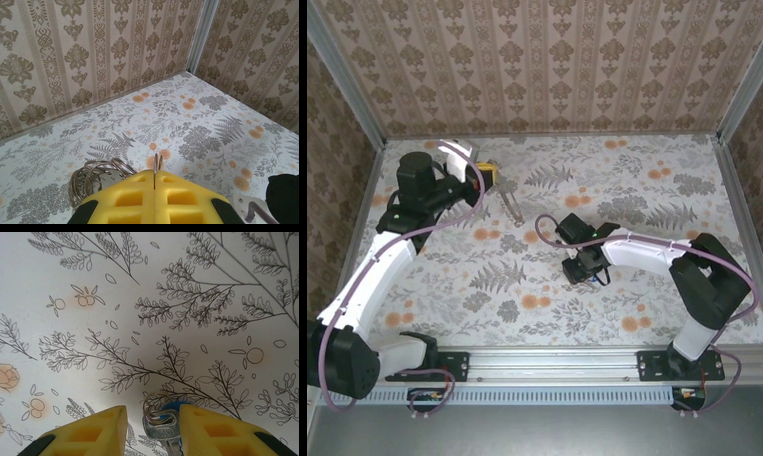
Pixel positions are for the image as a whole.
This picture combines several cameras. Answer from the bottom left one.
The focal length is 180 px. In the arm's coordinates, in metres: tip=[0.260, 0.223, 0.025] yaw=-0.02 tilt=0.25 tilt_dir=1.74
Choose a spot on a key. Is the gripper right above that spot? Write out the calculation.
Key: pixel (162, 429)
Where the gripper would land: (153, 400)
Error right in the picture: about 0.004 m
Error up in the picture: about -0.019 m
Picture right, in the arm's axes = (cos(yaw), sin(yaw)) = (cos(-0.02), sin(-0.02)) = (1.000, -0.020)
Picture up, in the arm's axes = (-sin(yaw), cos(yaw)) = (0.020, 1.000)
Move = error right * picture right + error up * picture up = 0.004 * (1.000, -0.020) + (-0.019) * (0.020, 1.000) = (0.004, -0.019) m
Target = tip + move = (0.260, 0.223) + (0.004, -0.019) = (0.264, 0.204) m
Distance to move = sqrt(0.004^2 + (-0.019)^2) = 0.019 m
Lined up (within 0.02 m)? 0.019 < 0.02, so yes
